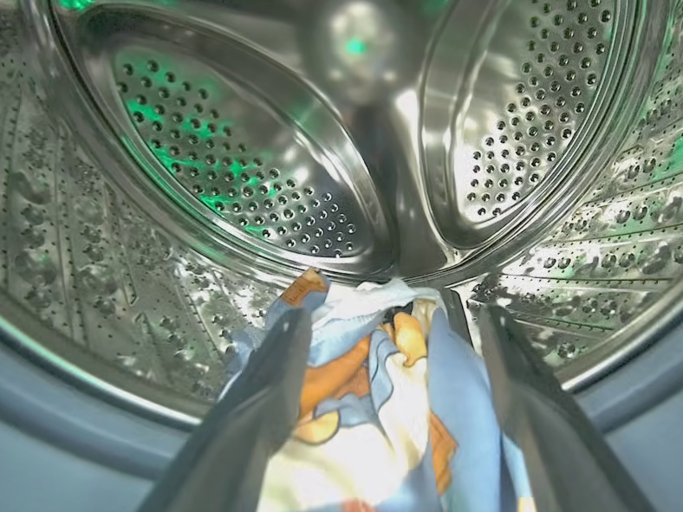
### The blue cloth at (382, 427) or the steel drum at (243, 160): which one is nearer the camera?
the blue cloth

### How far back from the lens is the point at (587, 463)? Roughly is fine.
approx. 6 cm

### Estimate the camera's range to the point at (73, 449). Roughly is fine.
approx. 17 cm

